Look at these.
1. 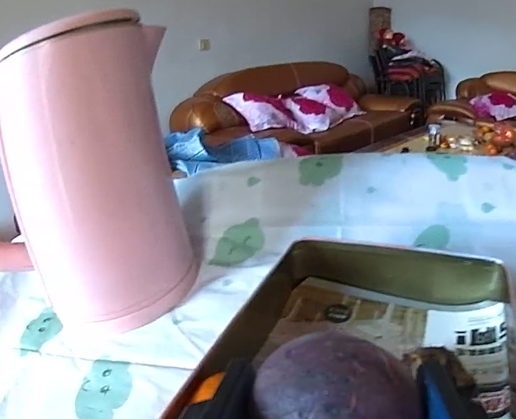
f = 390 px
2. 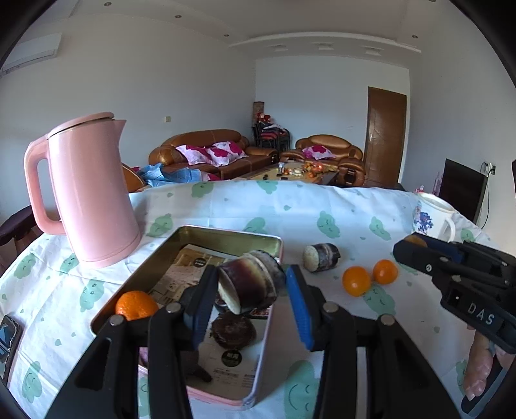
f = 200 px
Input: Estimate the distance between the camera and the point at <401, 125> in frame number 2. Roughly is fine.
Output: approx. 2888 mm
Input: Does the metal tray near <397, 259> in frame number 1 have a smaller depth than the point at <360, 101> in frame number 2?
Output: yes
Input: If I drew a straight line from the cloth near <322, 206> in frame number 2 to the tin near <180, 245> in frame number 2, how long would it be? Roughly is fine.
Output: approx. 279 mm
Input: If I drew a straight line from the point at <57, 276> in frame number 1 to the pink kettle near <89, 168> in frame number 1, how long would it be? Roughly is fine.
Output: approx. 87 mm
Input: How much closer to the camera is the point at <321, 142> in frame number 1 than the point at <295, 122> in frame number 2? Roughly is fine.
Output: 1561 mm
